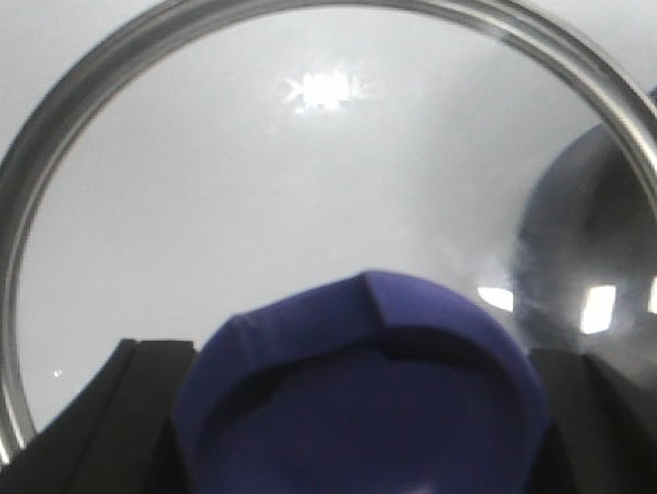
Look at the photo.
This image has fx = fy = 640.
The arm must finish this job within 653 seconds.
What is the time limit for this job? 653 seconds
Tell me which of pixel (94,287) and pixel (234,461) sits nearer to the lens. pixel (234,461)
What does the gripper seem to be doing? It seems to be reaching for or handling a round object with a metal rim.
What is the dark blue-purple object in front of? It is in front of a round, shiny surface with a metal rim.
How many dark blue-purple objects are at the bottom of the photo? There is one dark blue-purple object at the bottom.
Depth check: is pixel (104,485) in front of the lid at (333,205) from the camera's point of view? yes
the depth at pixel (381,211), in cm? Leave out the unit. 30.4
